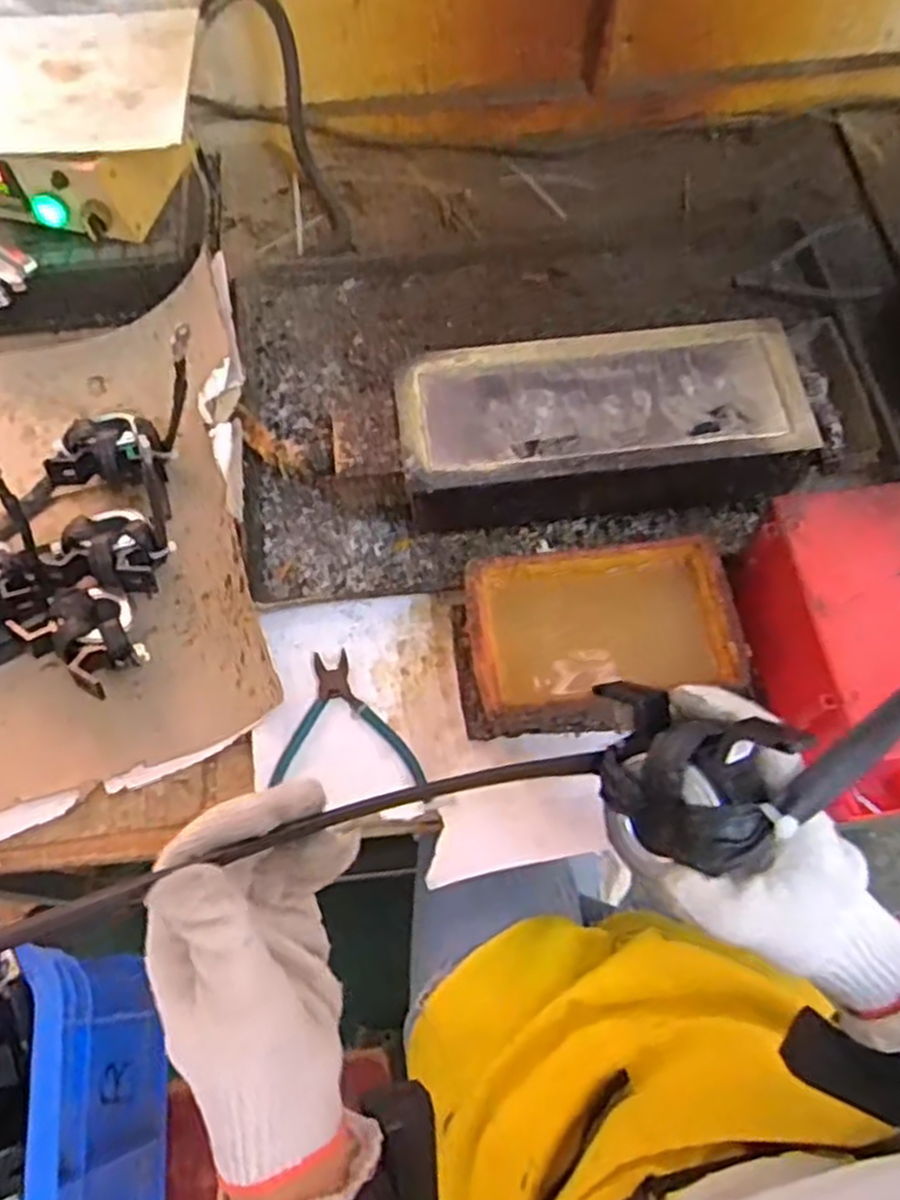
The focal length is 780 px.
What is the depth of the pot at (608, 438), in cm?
68.5
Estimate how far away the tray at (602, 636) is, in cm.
61.2
